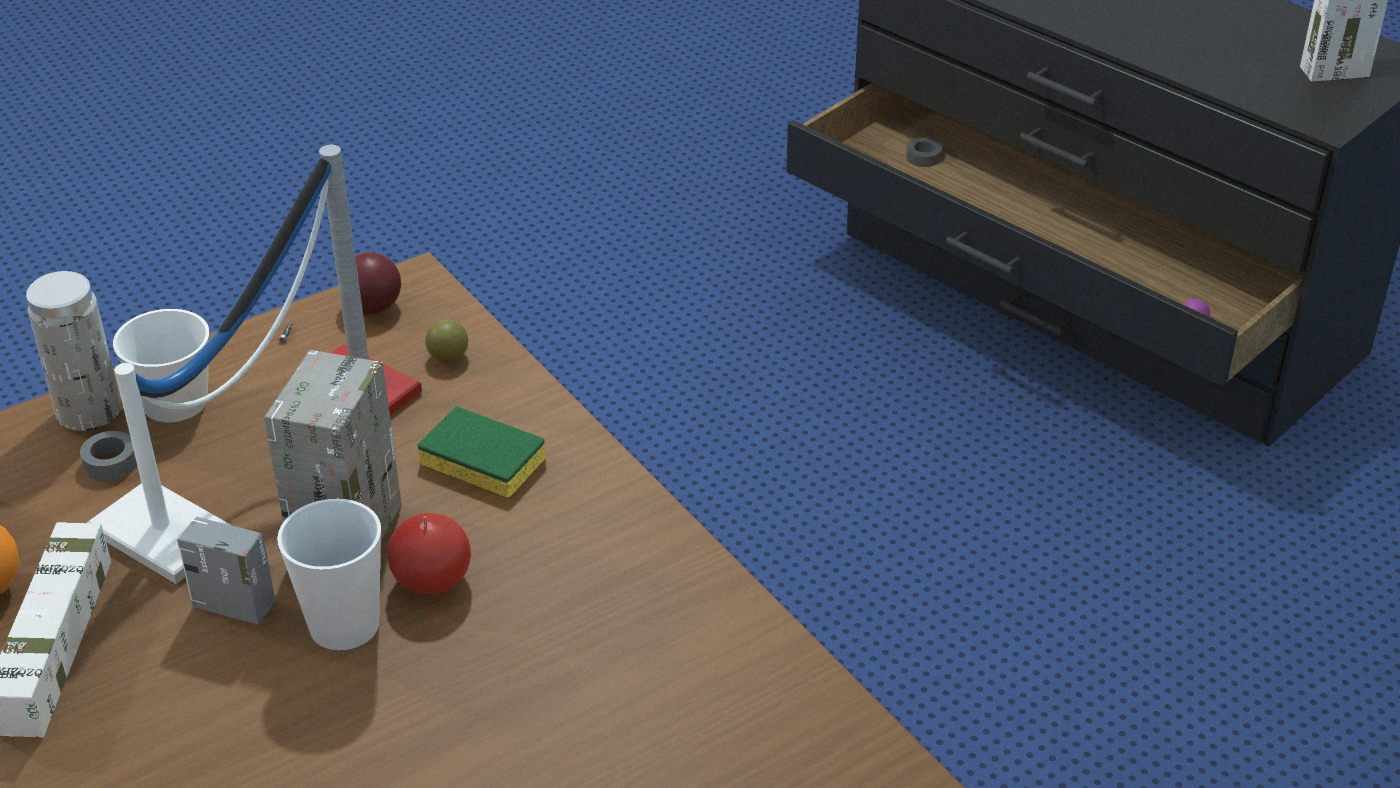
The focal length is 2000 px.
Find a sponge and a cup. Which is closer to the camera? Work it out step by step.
Sponge: pixel (481, 451), depth ≈ 186.3 cm
Cup: pixel (337, 589), depth ≈ 164.5 cm
Compare the depths: 164.5 < 186.3
Closer to the camera: cup
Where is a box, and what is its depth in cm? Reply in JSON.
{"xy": [334, 436], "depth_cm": 167.1}
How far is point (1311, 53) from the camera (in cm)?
271.0
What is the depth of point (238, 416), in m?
1.942
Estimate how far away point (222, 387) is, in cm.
180.0
